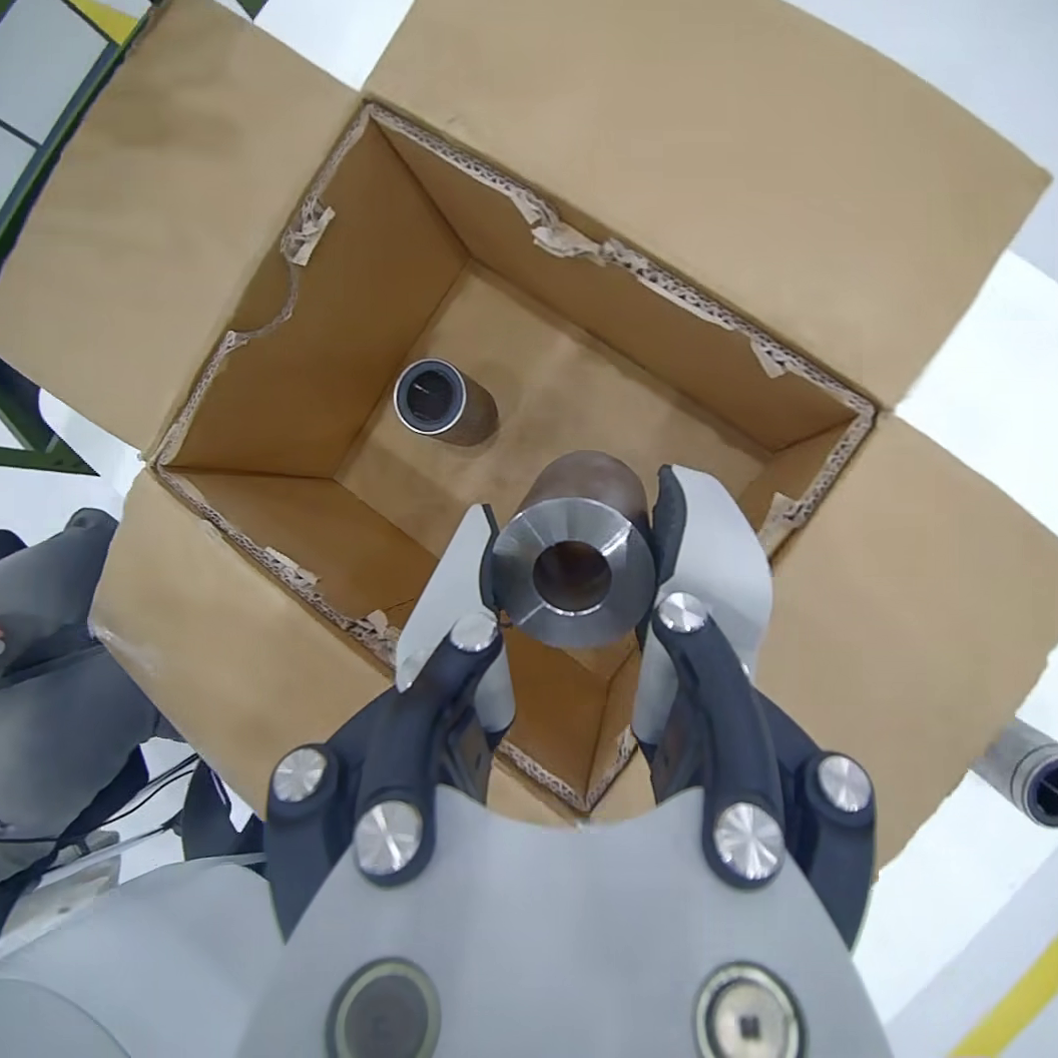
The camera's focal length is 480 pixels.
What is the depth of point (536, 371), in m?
0.38
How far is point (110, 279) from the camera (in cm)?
23.3
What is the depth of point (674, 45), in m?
0.20
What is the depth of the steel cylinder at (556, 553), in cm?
10.7
